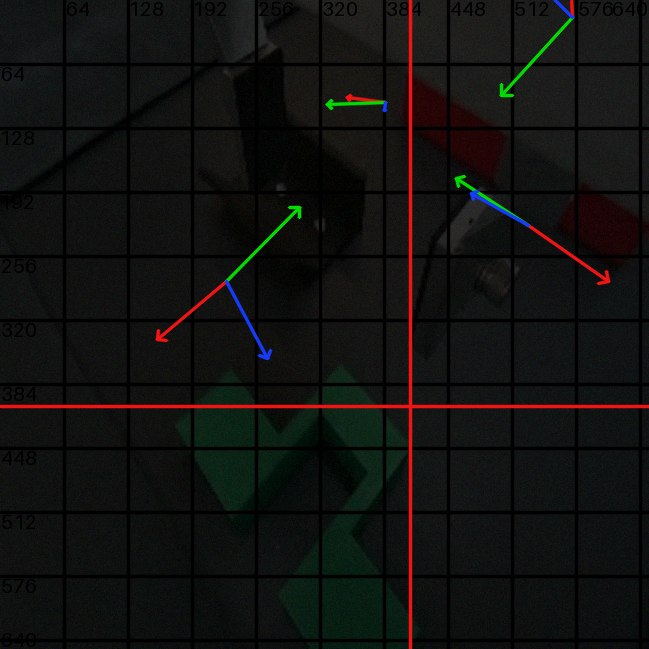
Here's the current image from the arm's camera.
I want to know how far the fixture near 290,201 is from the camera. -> 37.0cm
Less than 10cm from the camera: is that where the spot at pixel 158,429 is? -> No
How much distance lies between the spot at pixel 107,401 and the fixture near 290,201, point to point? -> 20.0cm
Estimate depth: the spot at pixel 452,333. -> 31.2cm
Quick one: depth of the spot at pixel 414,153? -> 40.4cm
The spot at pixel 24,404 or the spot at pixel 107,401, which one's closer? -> The spot at pixel 24,404
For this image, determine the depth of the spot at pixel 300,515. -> 25.6cm
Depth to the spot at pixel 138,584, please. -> 21.1cm
